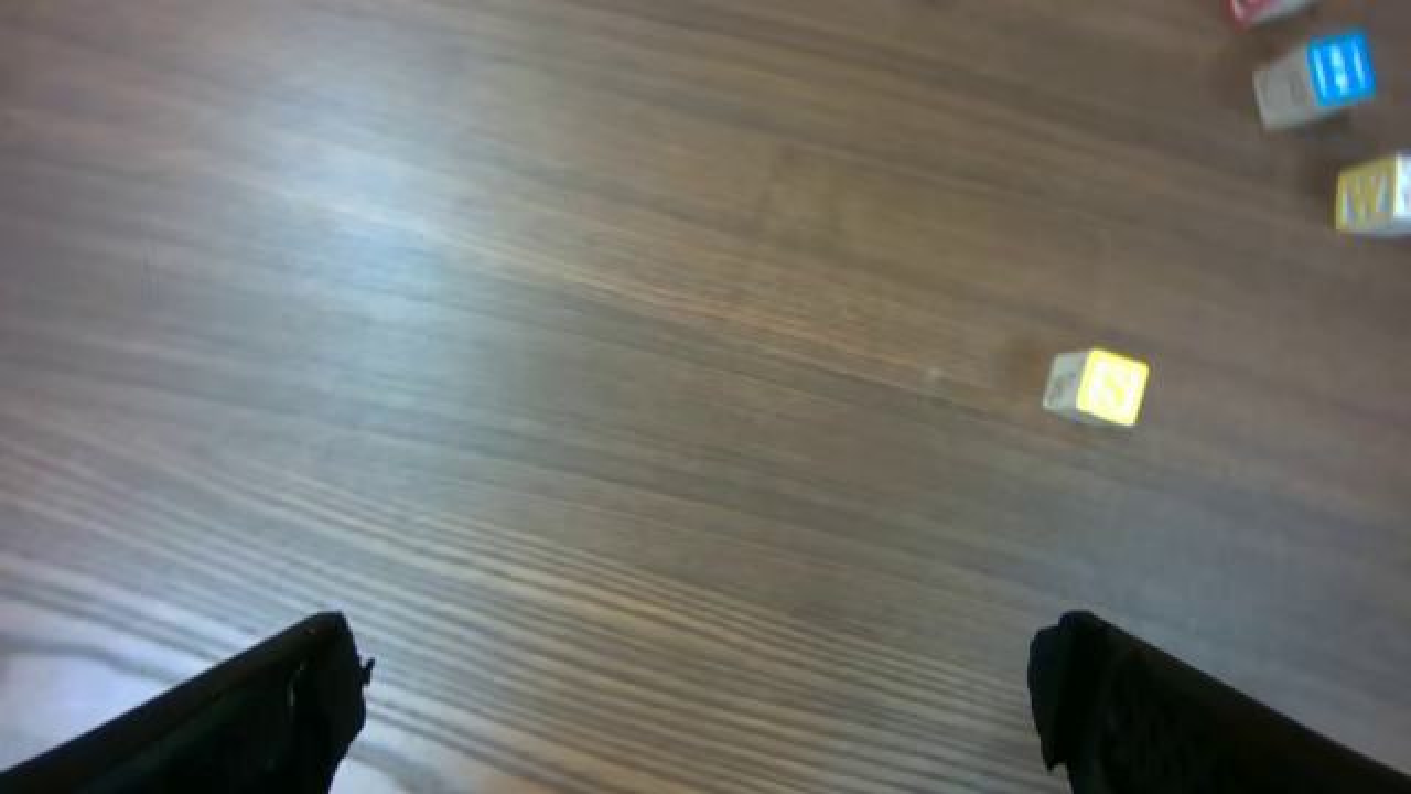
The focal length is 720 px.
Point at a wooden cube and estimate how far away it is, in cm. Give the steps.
Location: (1374, 186)
Opposite edges: (1373, 162), (1373, 234)
Size in pixels = 234 - 162 = 72 px
True size: about 3.6 cm
Distance = focal length * true size / size in pixels = 720 * 3.6 / 72 = 36.0 cm
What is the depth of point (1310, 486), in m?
0.366
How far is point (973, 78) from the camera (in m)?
0.363
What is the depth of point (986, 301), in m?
0.360
